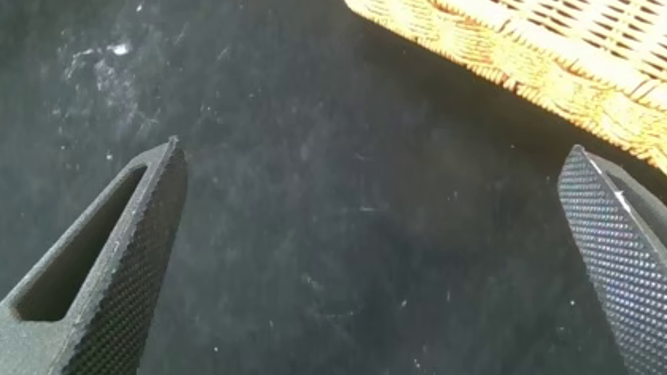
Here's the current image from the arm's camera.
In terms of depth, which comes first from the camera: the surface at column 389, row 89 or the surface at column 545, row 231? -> the surface at column 545, row 231
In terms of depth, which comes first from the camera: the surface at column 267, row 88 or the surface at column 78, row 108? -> the surface at column 267, row 88
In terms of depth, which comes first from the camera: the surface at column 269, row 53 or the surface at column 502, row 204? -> the surface at column 502, row 204
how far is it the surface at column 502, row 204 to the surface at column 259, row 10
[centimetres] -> 20.0 centimeters
